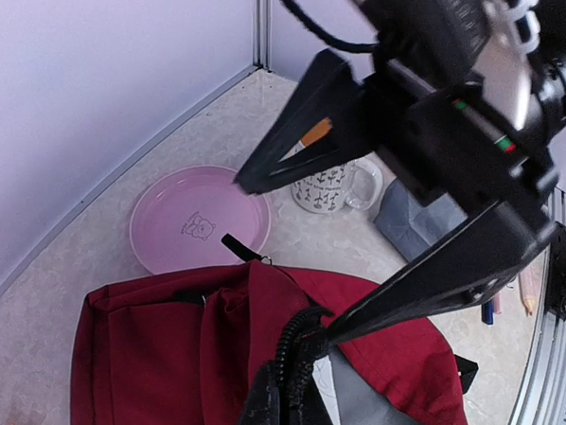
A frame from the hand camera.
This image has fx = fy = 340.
What is the distance between the camera and the spot at <256, 58> (metres)? Return JSON.
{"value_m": 0.773}
If you stretched a string from the spot at <122, 193> straight to the spot at <497, 360>, how long would it be (metres)? Return JSON.
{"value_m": 0.619}
Need depth of the spot at <176, 39> from the camera. In metres, please. Return JSON.
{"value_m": 0.530}
What is the distance between the camera and the spot at <122, 193> (metres)? Return JSON.
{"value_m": 0.505}
For this image, determine the depth of the spot at <290, 345>. In metres, please. Return JSON.
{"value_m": 0.090}
Camera-to-spot at <497, 360> range (metres)? Return JSON.
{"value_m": 0.361}
